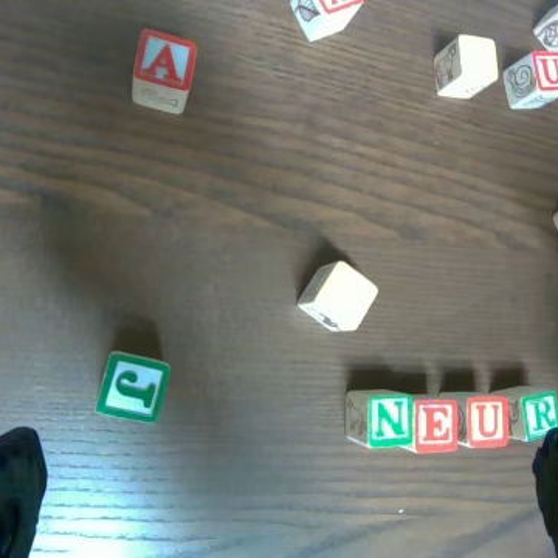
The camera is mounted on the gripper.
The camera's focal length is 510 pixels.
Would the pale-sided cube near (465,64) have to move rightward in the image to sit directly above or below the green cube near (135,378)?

no

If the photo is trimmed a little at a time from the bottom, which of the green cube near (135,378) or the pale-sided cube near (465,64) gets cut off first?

the green cube

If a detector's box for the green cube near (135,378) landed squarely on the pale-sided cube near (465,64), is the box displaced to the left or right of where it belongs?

right

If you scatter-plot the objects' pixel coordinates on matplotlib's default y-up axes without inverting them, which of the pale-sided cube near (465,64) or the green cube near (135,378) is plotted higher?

the green cube

